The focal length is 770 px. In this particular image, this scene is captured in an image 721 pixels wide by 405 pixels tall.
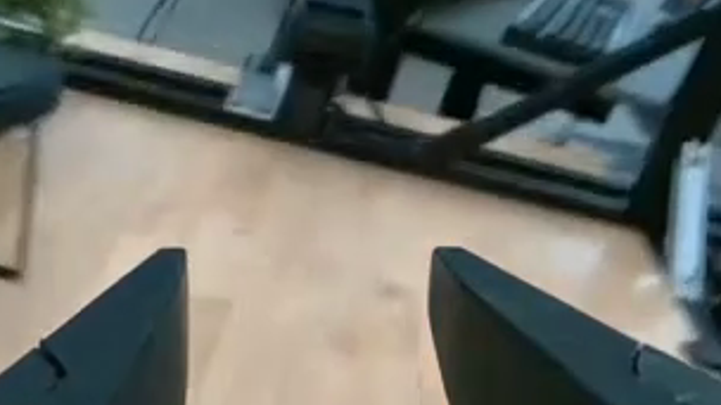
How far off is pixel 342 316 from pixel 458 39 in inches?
24.13

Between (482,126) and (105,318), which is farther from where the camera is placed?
(482,126)

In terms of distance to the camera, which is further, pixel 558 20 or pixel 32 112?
pixel 558 20

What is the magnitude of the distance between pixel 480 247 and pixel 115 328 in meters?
0.666

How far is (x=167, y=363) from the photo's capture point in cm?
8.3

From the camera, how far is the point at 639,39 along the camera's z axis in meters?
0.777

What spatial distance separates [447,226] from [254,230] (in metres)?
0.193

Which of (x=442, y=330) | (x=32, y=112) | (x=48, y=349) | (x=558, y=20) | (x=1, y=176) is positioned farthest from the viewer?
(x=558, y=20)

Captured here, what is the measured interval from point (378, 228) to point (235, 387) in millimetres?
255

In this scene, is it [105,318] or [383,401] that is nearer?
[105,318]

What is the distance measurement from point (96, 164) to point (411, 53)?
22.97 inches

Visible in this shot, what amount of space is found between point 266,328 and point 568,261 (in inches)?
12.74

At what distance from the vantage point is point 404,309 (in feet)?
2.024

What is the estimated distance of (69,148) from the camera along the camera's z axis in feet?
2.279

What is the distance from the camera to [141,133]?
75.5cm

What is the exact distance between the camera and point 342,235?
0.688 m

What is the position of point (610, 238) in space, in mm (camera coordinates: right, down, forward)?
(243, 33, 814)

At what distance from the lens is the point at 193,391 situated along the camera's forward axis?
1.577ft

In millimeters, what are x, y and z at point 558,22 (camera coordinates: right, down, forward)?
(279, -261, 1143)

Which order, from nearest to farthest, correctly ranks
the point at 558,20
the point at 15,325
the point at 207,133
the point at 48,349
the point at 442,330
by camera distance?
the point at 48,349 < the point at 442,330 < the point at 15,325 < the point at 207,133 < the point at 558,20

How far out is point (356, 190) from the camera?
766 millimetres

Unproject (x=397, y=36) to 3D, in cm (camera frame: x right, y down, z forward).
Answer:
(5.0, -24.2, 112.5)

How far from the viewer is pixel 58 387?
64mm
